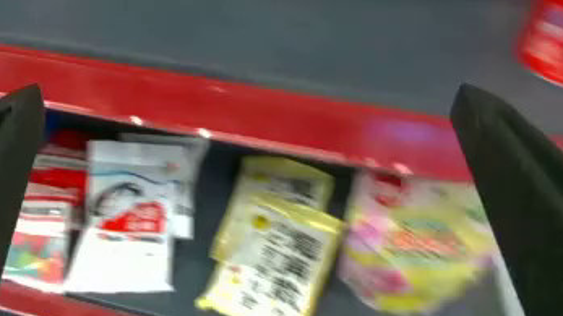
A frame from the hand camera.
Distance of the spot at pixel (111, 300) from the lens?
Approx. 678 millimetres.
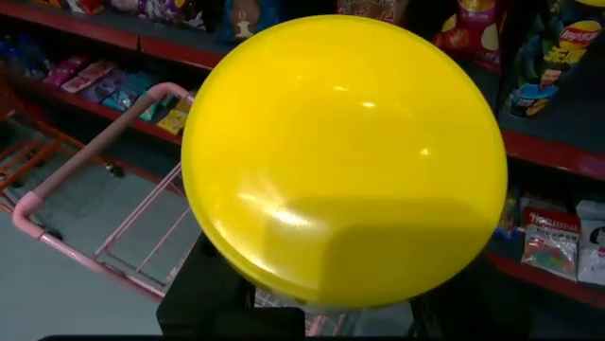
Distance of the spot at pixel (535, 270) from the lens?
Approx. 791 millimetres.
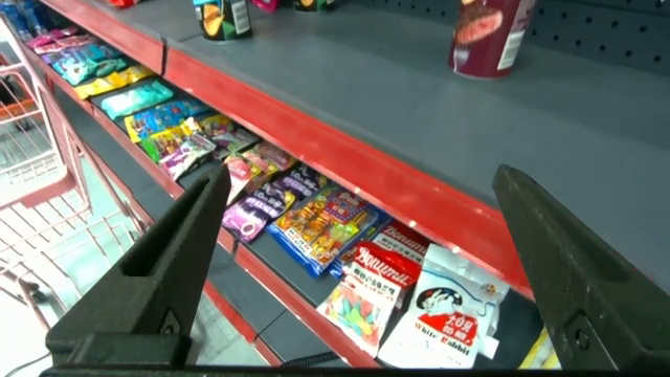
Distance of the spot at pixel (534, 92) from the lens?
Approx. 336 millimetres.
